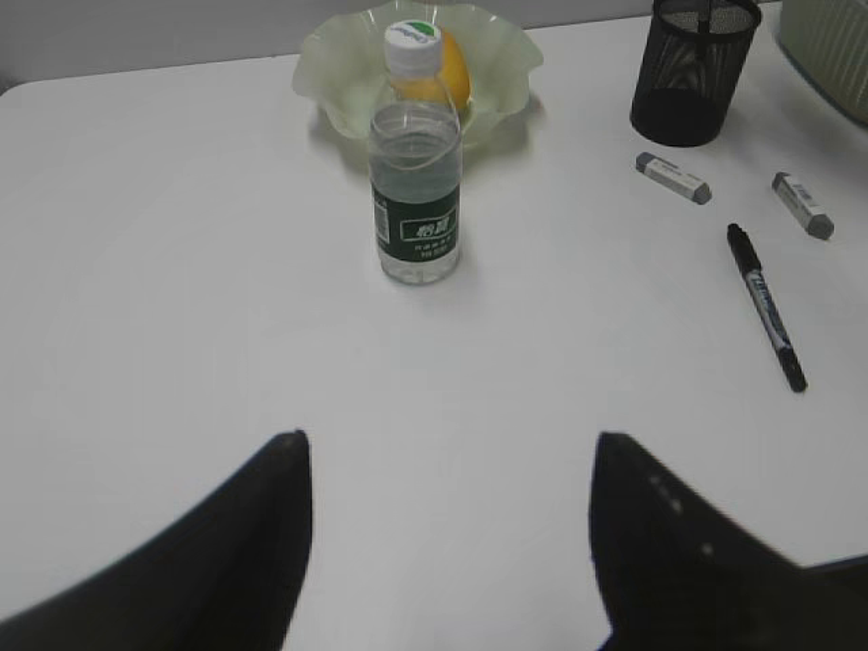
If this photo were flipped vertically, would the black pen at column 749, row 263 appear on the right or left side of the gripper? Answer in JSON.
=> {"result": "right"}
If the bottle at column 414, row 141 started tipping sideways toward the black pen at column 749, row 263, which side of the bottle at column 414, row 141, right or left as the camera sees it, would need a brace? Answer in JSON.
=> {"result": "right"}
